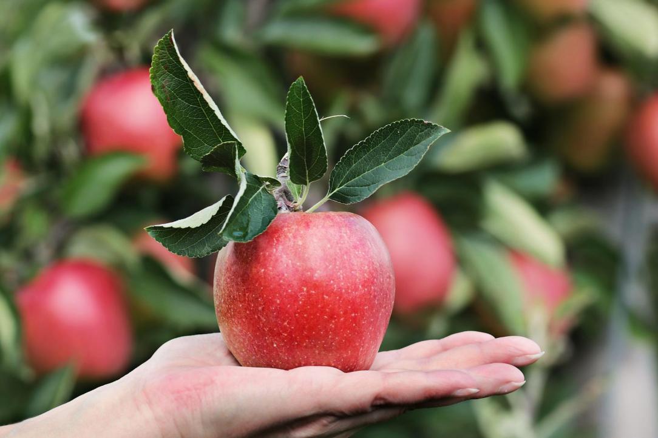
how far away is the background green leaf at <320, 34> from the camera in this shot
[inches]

The background green leaf at <320, 34> sits about 32.2 inches away.

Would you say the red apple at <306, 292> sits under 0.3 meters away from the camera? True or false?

False

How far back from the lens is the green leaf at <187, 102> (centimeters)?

The camera is 50.9 centimeters from the green leaf at <187, 102>.

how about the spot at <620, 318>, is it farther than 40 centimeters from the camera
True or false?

True

